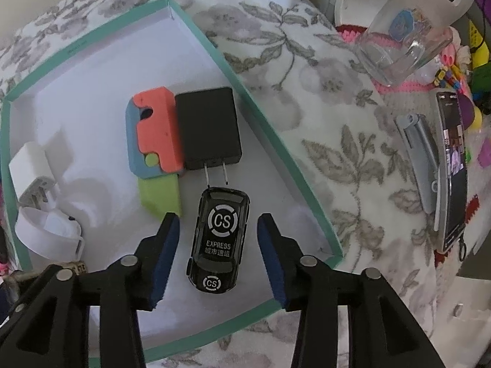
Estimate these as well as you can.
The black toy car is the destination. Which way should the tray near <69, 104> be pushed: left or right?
right
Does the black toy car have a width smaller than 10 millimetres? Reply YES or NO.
NO.
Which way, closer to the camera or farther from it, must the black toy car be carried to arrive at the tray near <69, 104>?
farther
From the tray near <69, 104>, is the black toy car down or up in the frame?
down
